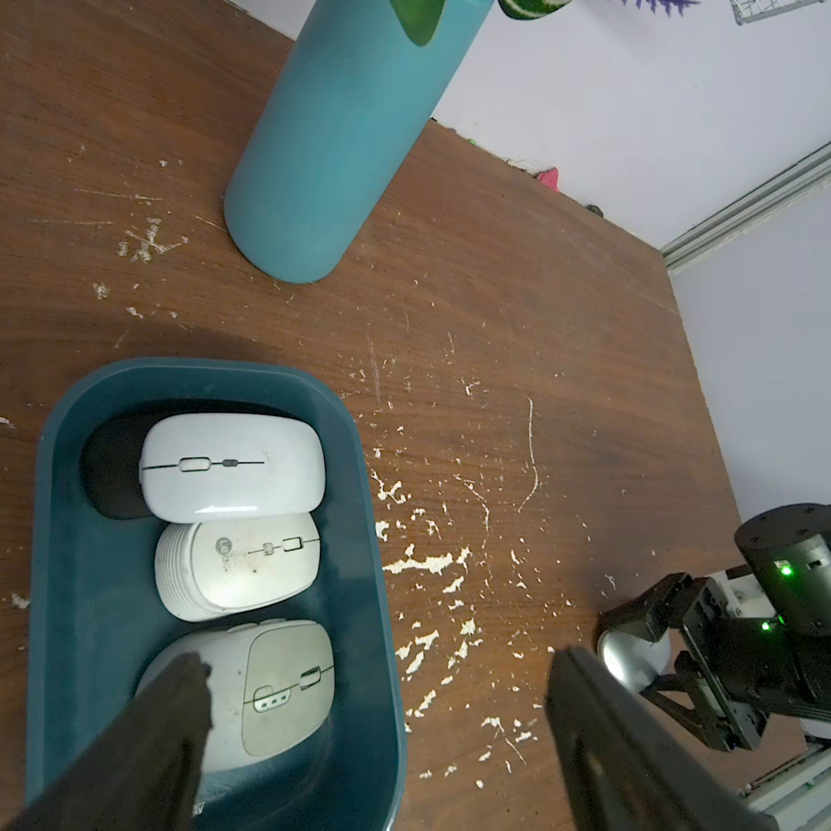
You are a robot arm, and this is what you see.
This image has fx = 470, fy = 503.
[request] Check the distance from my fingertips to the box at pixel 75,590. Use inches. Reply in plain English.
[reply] Straight-line range from the fingertips to the box at pixel 75,590: 8.2 in.
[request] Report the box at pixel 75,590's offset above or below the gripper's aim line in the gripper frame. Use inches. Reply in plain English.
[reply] The up/down move of the end effector in its own frame that lines it up with the box at pixel 75,590 is 3.8 in down.
